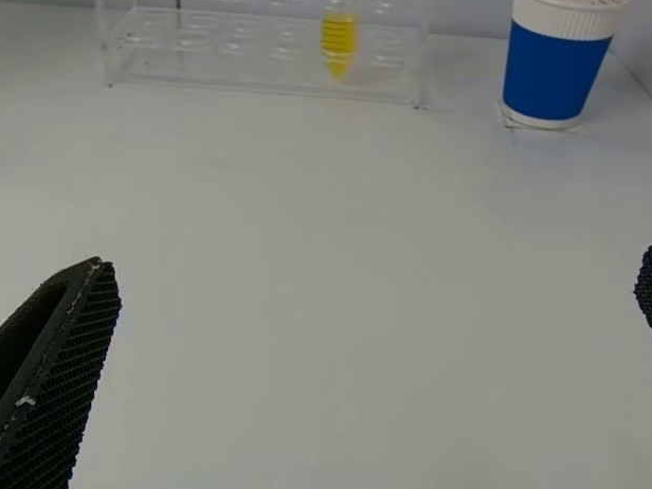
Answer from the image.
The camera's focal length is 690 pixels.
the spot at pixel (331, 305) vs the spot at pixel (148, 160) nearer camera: spot at pixel (331, 305)
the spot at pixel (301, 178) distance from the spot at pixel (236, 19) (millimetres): 225
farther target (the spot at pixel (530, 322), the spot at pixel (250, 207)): spot at pixel (250, 207)
